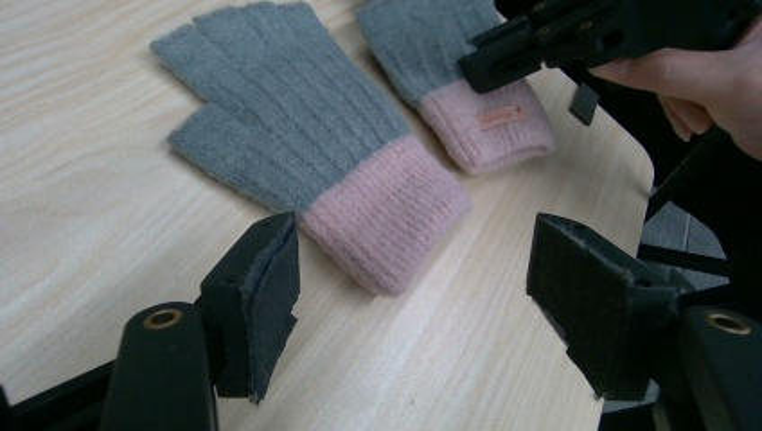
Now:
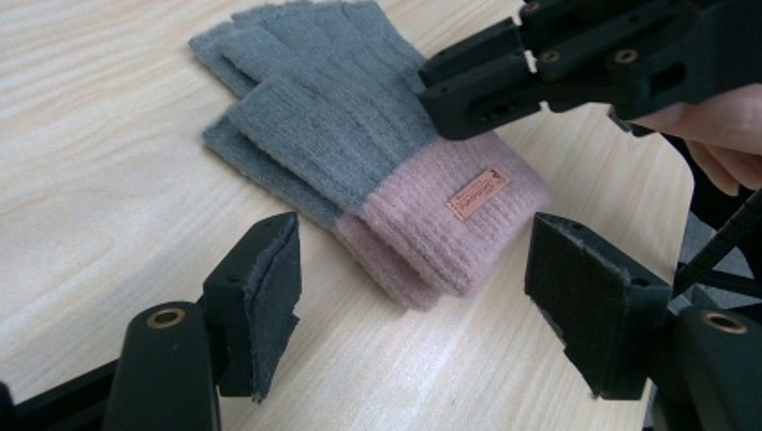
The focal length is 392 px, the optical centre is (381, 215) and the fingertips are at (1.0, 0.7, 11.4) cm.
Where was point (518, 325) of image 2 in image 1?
[478, 321]
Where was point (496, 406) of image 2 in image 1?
[456, 403]
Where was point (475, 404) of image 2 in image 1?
[434, 402]
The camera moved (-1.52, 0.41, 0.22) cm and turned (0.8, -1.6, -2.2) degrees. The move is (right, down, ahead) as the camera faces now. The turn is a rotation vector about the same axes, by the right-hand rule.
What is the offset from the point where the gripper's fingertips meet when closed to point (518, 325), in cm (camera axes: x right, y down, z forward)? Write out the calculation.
Match in image 1: (478, 321)
Lens distortion: small
With the camera's turn undone = (478, 321) rotated by (-0.8, 1.6, 2.2) degrees = (486, 332)
Shift in x = 486 - 518 = -32 px
Pixels from centre = 486 - 381 = 105 px
Depth = (focal length * move right - pixels from centre * move ahead) / shift = (392 * (-1.52) - 105 * 0.22) / (-32) = (-595.84 - 23.1) / (-32) = -618.94 / (-32) = 19.3 cm
Right of the camera = (x - centre x) * depth / focal length = (518 - 381) * 19.3 / 392 = 6.7 cm
Down from the camera = (y - centre y) * depth / focal length = (325 - 215) * 19.3 / 392 = 5.4 cm
Offset = (right, down, depth) - fingertips = (6.7, 5.4, 19.3) - (1.0, 0.7, 11.4) = (5.7, 4.7, 7.9) cm
Between the fingers? no
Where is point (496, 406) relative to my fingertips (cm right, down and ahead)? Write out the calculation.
Match in image 1: (456, 403)
Lens distortion: small
With the camera's turn undone = (456, 403) rotated by (-0.8, 1.6, 2.2) degrees = (460, 414)
Shift in x = 460 - 496 = -36 px
Pixels from centre = 460 - 381 = 79 px
Depth = (focal length * move right - pixels from centre * move ahead) / shift = (392 * (-1.52) - 79 * 0.22) / (-36) = (-595.84 - 17.38) / (-36) = -613.22 / (-36) = 17.0 cm
Right of the camera: about 5.1 cm
Down from the camera: about 8.4 cm
Offset = (right, down, depth) - fingertips = (5.1, 8.4, 17.0) - (1.0, 0.7, 11.4) = (4.1, 7.7, 5.6) cm
Between the fingers? no
